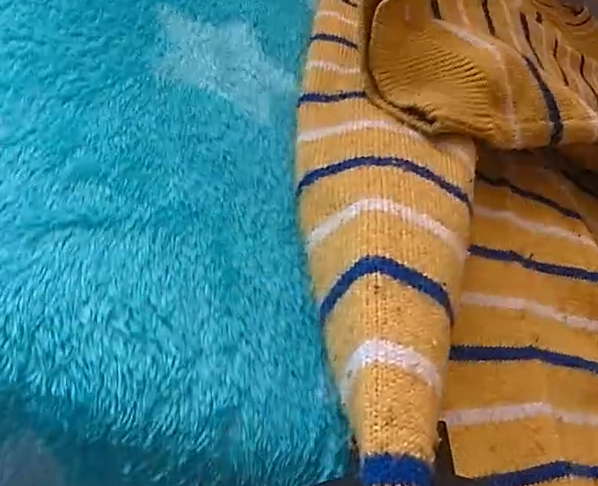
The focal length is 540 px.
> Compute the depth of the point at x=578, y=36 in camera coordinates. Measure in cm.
The depth is 40.7 cm.
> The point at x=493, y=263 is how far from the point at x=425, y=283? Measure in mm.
Approximately 55 mm.
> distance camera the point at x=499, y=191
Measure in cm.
About 19.2 cm from the camera.
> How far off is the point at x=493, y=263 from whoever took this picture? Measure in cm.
Close to 16.8 cm.
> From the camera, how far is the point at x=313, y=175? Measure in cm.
15.5 cm or so.
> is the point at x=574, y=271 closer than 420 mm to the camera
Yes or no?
yes
